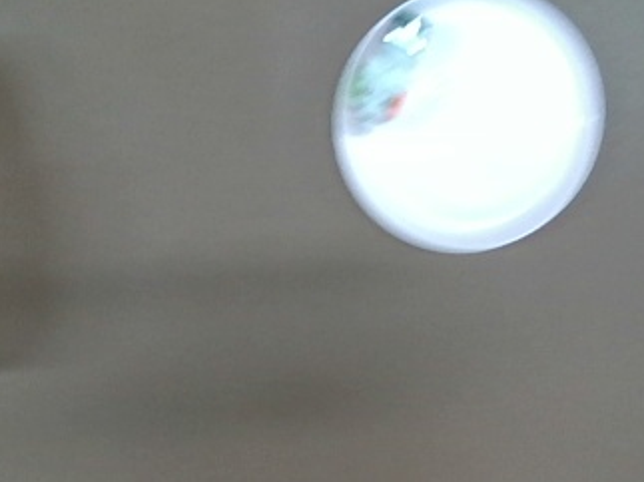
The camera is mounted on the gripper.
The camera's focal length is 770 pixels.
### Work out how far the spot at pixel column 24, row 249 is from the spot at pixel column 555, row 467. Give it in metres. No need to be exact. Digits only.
0.45

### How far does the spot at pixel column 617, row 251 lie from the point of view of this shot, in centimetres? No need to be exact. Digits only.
56

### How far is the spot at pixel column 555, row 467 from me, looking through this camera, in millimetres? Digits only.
587

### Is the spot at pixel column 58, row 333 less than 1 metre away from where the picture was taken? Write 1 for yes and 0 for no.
1

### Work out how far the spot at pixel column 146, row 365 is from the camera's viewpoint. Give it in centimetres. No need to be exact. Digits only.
62

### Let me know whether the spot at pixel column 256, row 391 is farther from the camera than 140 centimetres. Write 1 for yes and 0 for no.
0

